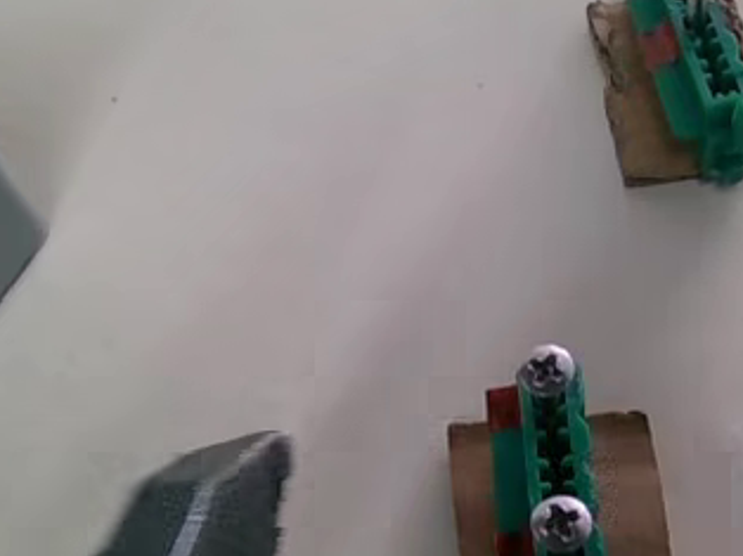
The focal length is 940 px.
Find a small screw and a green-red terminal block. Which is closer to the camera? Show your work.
Small screw: at (557, 521), depth ≈ 10.6 cm
Green-red terminal block: at (715, 107), depth ≈ 13.5 cm
Depths: 10.6 < 13.5
Closer to the camera: small screw
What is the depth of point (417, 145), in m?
0.153
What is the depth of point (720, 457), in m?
0.123
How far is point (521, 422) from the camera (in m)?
0.115
